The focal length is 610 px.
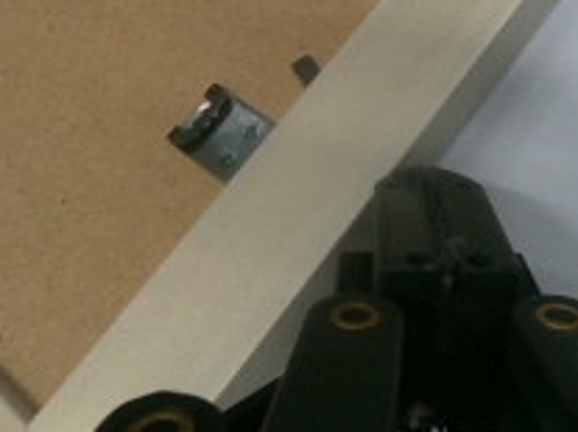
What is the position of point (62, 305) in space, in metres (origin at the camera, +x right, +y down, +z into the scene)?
(-0.060, 0.024, 0.171)

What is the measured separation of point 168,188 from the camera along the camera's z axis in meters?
0.169

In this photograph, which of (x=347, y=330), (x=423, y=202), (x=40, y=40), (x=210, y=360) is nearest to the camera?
(x=347, y=330)

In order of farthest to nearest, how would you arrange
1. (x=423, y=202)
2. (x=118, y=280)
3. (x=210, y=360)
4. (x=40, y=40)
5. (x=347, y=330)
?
(x=40, y=40), (x=118, y=280), (x=210, y=360), (x=423, y=202), (x=347, y=330)

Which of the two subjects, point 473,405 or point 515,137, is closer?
point 473,405

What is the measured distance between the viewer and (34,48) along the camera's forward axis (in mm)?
204

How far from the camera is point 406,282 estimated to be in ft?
0.257

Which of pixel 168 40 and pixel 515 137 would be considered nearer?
pixel 515 137

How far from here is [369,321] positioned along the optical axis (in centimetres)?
7.3

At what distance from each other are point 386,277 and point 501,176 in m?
0.057

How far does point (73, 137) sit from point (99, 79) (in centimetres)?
2.0

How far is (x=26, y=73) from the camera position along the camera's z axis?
0.202 meters

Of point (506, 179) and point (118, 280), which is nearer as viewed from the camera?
point (506, 179)

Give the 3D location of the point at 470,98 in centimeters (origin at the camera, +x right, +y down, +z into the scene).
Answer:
(3.9, -2.5, 12.5)

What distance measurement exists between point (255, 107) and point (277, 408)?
11.7cm

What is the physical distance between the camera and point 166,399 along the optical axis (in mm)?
65

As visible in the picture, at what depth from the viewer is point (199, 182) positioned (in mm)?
166

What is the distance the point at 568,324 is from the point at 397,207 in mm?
33

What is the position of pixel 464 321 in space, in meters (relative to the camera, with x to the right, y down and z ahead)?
(0.023, 0.014, 0.077)

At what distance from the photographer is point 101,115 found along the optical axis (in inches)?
7.31

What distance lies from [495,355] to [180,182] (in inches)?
4.34

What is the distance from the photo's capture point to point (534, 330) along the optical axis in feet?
0.226

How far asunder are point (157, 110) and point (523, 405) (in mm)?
136
